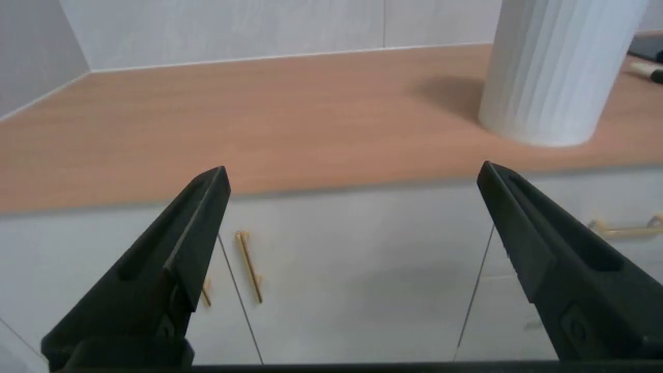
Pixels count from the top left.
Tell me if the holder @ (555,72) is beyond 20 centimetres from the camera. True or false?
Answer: True
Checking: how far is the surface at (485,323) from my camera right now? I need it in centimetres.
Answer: I'd say 67 centimetres.
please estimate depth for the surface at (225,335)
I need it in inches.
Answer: It's about 24 inches away.
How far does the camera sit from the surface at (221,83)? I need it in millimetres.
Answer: Somewhere near 739 millimetres.
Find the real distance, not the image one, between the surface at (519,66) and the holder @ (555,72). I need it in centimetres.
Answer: Close to 4 centimetres.
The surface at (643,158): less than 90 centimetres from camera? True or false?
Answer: True
